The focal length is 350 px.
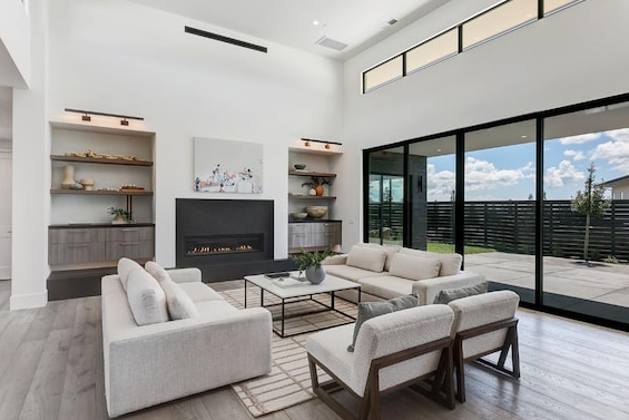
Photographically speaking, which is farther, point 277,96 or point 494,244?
point 277,96

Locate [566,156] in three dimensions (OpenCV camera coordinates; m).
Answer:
(3.18, -0.68, 4.37)

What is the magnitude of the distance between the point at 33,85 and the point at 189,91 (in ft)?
7.55

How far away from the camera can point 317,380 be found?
2.59m

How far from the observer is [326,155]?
843 cm

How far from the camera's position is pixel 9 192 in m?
6.46

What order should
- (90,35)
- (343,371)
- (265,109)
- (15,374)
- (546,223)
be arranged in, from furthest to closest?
1. (265,109)
2. (90,35)
3. (546,223)
4. (15,374)
5. (343,371)

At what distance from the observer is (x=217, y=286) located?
6.02 metres

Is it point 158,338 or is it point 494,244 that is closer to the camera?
point 158,338

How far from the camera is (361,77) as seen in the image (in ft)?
25.2

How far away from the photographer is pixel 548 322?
13.6 ft

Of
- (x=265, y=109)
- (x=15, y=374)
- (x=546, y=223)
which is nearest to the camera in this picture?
(x=15, y=374)

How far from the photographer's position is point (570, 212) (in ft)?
14.3

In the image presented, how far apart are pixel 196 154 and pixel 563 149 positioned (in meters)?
5.66

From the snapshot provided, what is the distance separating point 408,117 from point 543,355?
4533 mm

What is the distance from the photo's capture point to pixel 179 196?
6.21 meters

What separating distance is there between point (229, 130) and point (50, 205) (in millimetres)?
3152

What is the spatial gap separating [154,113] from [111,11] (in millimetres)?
1696

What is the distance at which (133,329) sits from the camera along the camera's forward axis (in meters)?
2.38

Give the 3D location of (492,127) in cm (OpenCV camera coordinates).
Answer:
(267, -124, 517)

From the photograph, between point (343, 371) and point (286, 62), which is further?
point (286, 62)

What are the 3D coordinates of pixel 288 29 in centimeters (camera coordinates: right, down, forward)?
(-48, -344, 657)

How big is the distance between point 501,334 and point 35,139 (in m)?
5.90
